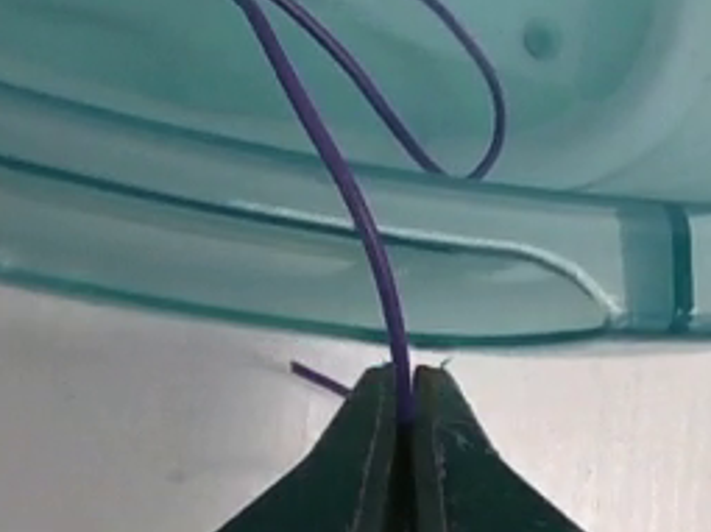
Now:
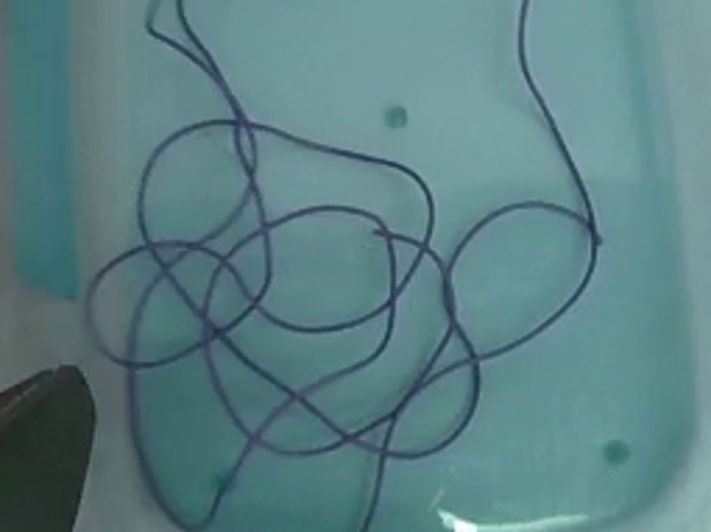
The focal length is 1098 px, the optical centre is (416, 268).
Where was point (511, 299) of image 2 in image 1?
out of view
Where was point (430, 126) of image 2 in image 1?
out of view
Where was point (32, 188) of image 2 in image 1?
out of view
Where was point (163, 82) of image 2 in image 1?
out of view
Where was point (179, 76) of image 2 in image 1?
out of view
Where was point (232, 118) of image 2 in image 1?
out of view
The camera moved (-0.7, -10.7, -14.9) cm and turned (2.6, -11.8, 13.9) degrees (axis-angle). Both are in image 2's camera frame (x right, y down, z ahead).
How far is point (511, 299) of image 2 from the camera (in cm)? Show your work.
Same point in image 1: out of view, so can't triangulate
Depth ≈ 36.8 cm
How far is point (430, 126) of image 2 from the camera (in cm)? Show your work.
Same point in image 1: out of view, so can't triangulate
Depth ≈ 37.8 cm
